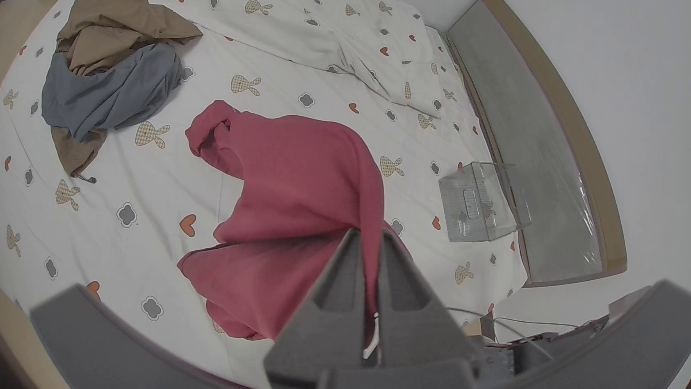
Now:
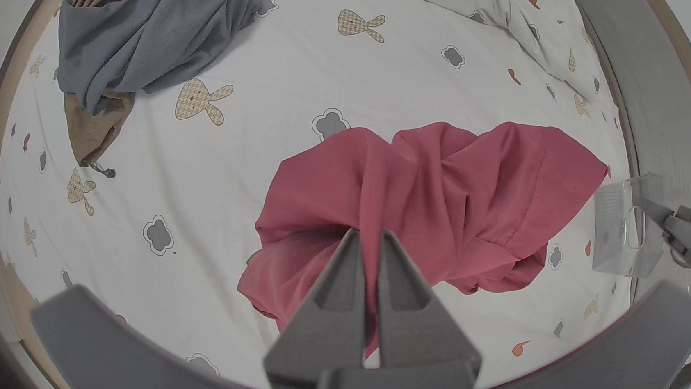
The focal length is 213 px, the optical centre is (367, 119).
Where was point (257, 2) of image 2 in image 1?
[182, 71]
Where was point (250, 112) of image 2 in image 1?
[180, 140]
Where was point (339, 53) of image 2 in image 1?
[230, 104]
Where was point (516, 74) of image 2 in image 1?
[358, 106]
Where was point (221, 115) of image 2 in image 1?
[163, 143]
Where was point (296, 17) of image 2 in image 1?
[206, 81]
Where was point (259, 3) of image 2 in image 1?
[183, 71]
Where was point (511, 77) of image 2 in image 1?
[351, 109]
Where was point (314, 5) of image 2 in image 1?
[217, 72]
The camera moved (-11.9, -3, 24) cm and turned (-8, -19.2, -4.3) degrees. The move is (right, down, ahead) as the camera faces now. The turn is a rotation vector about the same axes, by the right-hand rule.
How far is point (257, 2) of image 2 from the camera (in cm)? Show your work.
Same point in image 1: (182, 71)
Lens distortion: too large to triangulate
Depth by eye: about 28.7 cm
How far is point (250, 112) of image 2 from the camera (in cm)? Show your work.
Same point in image 1: (180, 140)
Lens distortion: too large to triangulate
Depth by eye: about 24.7 cm
